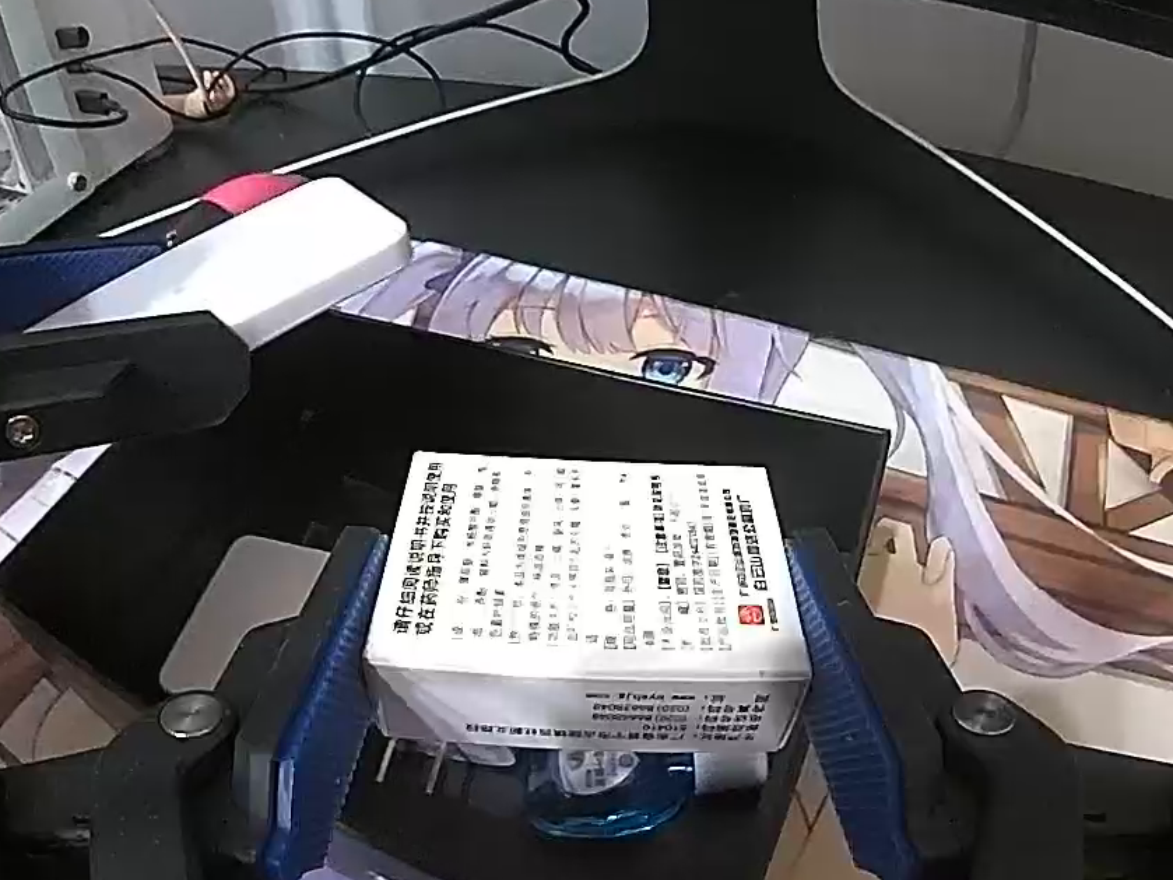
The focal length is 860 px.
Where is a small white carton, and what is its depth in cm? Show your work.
Location: (550, 603)
Opposite edges: (379, 594), (795, 614)
Span in the image = √((795 − 379)² + (614 − 594)²) = 416 px
Real span ≈ 5.3 cm
Depth = focal length × real span ÷ span in the image = 860 × 5.3 ÷ 416 = 11.0 cm
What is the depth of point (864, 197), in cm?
38.4
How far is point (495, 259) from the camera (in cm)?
37.0
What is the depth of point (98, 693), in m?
0.151
